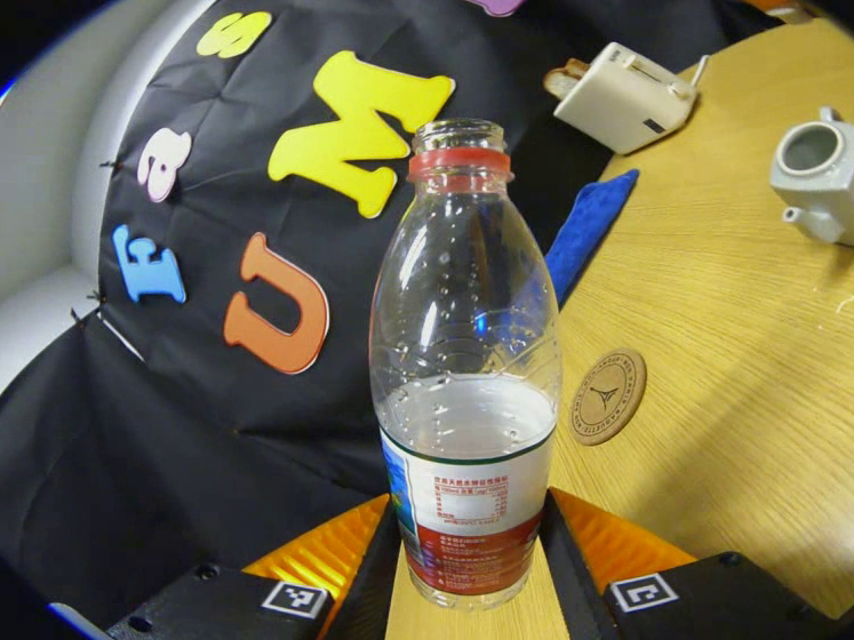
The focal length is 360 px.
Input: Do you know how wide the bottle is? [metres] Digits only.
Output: 0.057
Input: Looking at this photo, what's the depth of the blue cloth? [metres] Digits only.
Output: 0.476
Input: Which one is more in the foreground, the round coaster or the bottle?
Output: bottle
